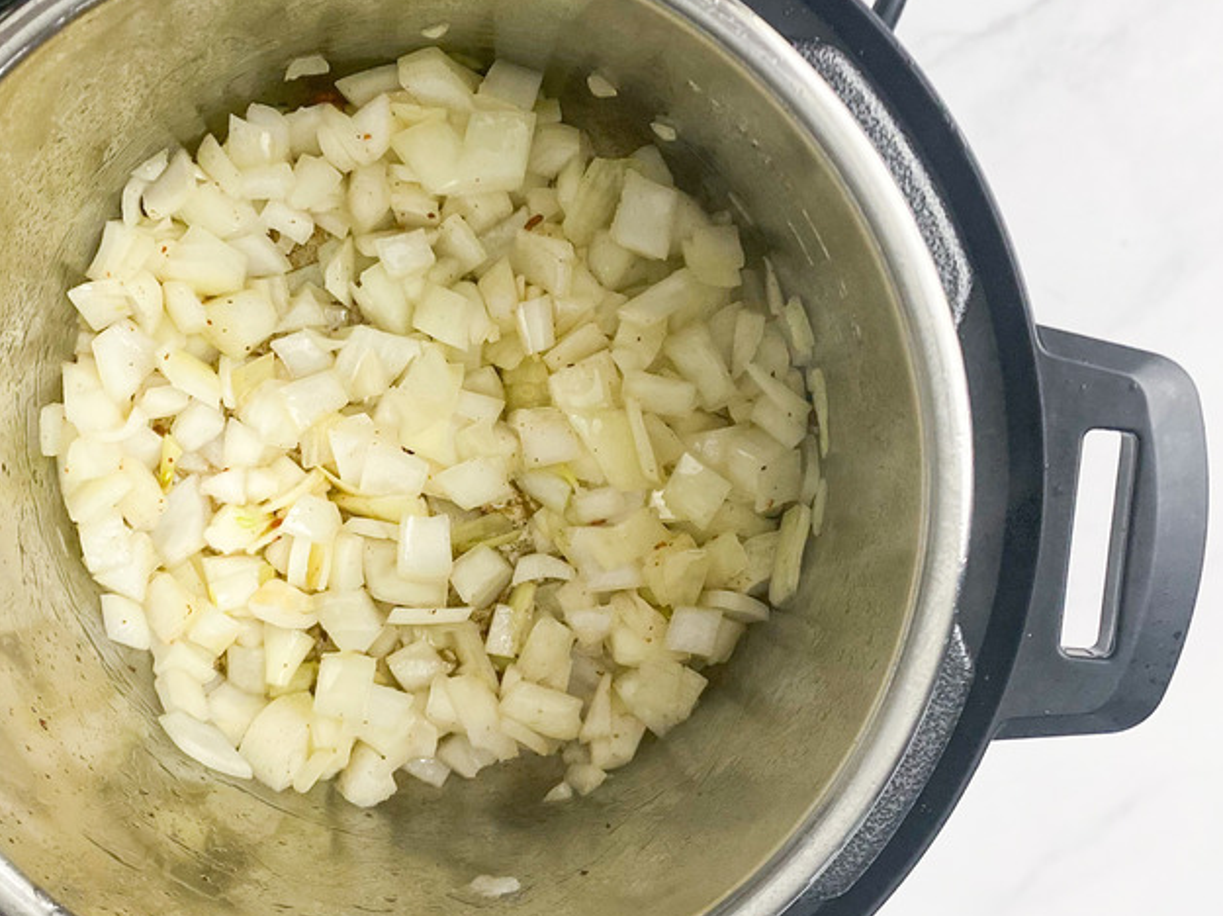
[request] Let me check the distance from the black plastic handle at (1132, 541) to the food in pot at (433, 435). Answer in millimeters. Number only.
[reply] 166
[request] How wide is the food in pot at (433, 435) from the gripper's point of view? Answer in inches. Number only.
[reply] 7.7
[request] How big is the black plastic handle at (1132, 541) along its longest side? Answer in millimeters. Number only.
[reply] 82
